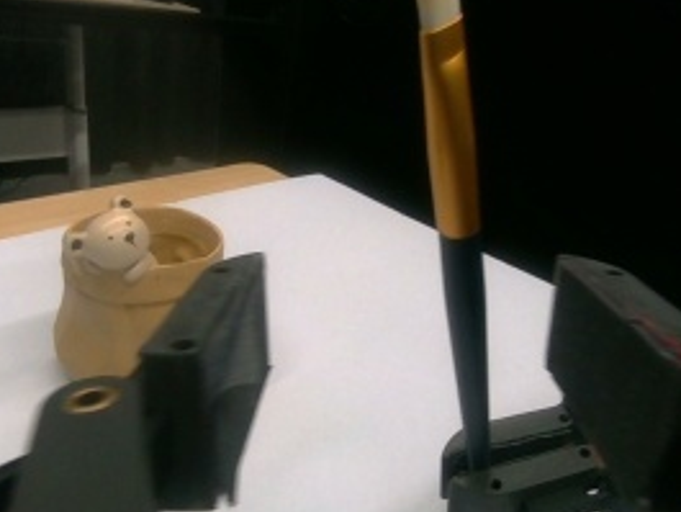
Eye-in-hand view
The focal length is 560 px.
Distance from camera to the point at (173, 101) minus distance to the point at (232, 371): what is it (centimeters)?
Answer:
approximately 172 centimetres
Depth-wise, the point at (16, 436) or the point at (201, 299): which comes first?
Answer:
the point at (201, 299)
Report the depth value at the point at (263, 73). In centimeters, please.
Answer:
approximately 142 centimetres
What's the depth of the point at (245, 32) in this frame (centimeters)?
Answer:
approximately 138 centimetres
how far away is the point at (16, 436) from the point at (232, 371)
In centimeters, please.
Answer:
approximately 23 centimetres
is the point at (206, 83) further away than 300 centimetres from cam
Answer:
no
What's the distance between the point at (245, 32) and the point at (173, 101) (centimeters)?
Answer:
approximately 52 centimetres
